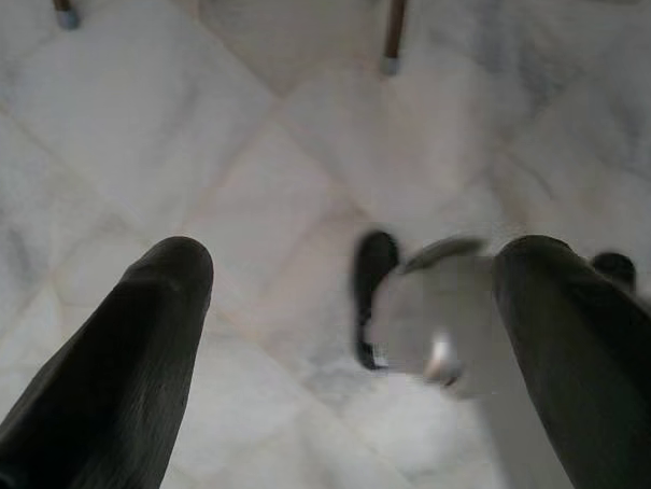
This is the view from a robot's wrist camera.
[request] I'm trying to figure out if the spot at (412,264) or the spot at (525,223) is closer to the camera. Which?
[reply] The spot at (412,264).
[request] In this picture, how far from the camera is the spot at (386,155), in metres?
[reply] 0.556 meters.
[request] Along the viewing direction, how far away is the spot at (190,43), in metres?
[reply] 0.545 meters.
[request] Please give distance of the spot at (260,71) from the spot at (386,155). Answer in metres.
[reply] 0.191 meters.
[request] Can you tell how far the spot at (343,51) is from the camera, in metres?
[reply] 0.542 meters.
